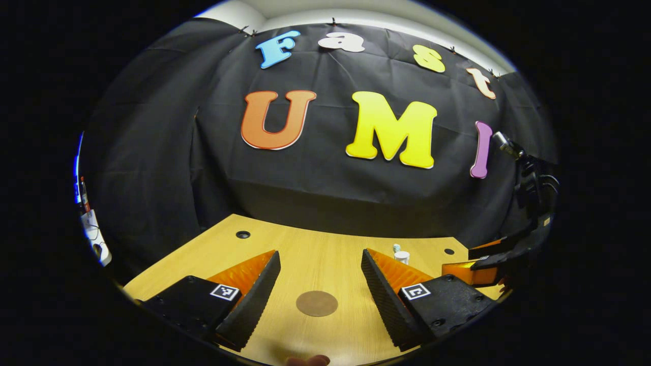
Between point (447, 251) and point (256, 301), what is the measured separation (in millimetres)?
745

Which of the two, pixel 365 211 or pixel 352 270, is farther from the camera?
pixel 365 211

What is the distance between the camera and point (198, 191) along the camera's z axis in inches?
23.66

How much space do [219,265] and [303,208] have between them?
38.2 centimetres

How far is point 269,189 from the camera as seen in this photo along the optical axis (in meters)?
0.596

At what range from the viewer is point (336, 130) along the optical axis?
55.3 cm

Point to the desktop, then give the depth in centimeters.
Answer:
(315, 243), 55.2 centimeters

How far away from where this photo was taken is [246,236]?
0.504m

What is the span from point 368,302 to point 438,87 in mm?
919

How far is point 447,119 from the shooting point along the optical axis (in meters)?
0.465

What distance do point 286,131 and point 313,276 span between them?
558 millimetres

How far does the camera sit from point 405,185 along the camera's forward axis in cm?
53.9

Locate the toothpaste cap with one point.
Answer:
(402,256)

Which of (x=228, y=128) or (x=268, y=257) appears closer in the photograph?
(x=268, y=257)

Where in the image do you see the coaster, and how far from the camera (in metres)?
(317,303), 0.273 metres

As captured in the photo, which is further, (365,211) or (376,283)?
(365,211)

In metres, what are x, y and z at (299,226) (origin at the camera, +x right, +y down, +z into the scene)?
(-0.102, 0.184, 0.646)

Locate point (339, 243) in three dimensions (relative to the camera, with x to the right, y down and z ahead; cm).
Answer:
(5.6, 23.7, 57.6)

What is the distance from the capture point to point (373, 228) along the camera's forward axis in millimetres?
620

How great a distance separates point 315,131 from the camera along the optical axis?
56.1 cm
